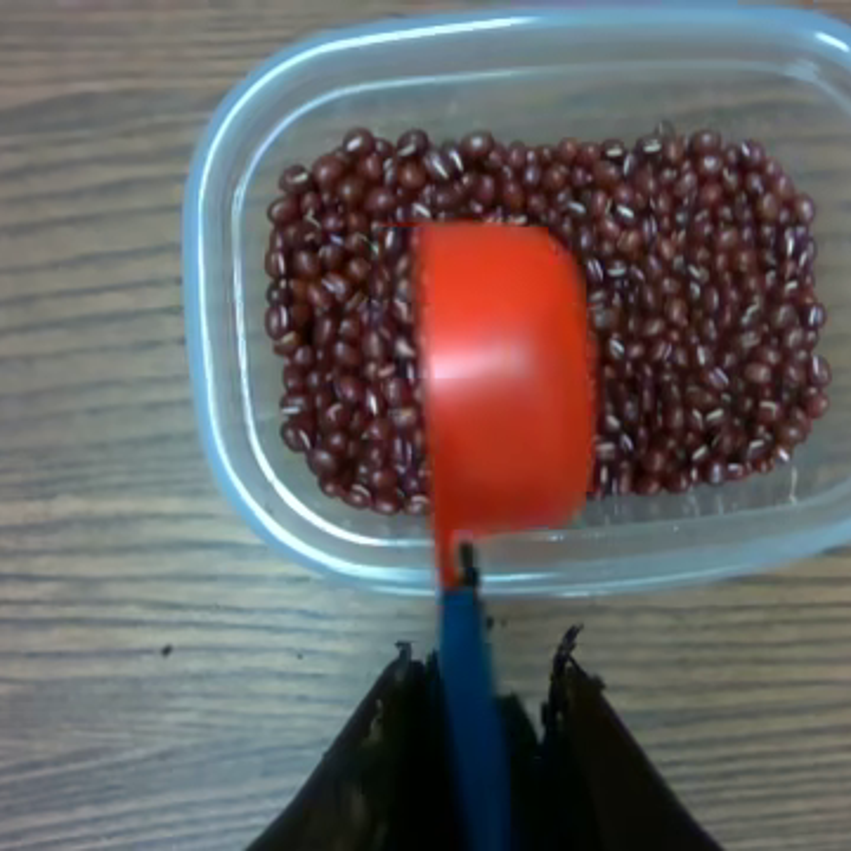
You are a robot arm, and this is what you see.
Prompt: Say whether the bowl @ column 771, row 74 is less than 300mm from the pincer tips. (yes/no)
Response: Yes.

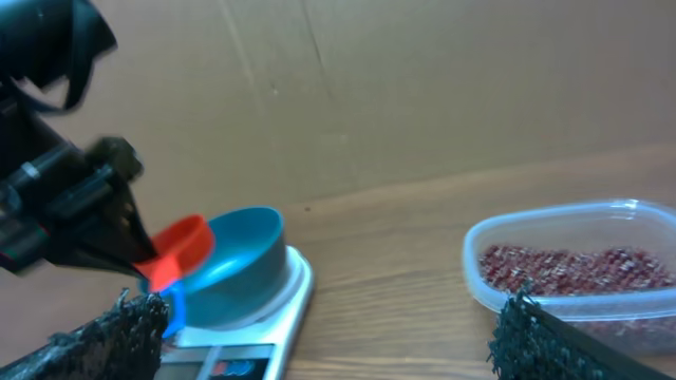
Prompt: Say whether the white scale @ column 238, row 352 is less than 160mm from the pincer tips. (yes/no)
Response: No.

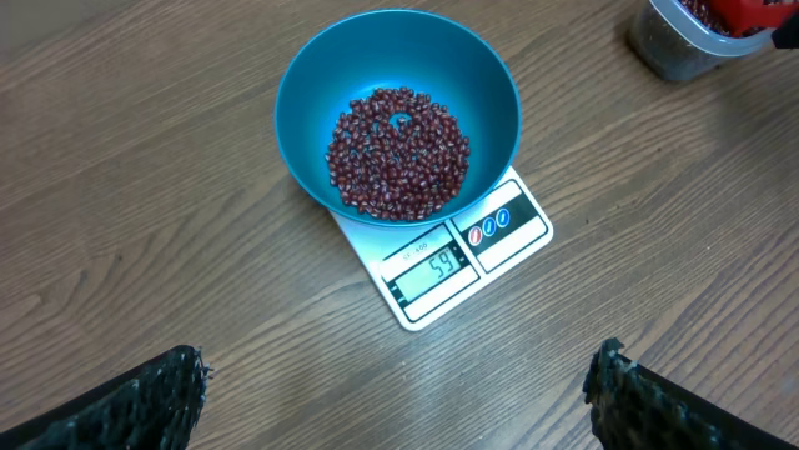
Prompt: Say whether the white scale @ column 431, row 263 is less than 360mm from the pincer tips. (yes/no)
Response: Yes.

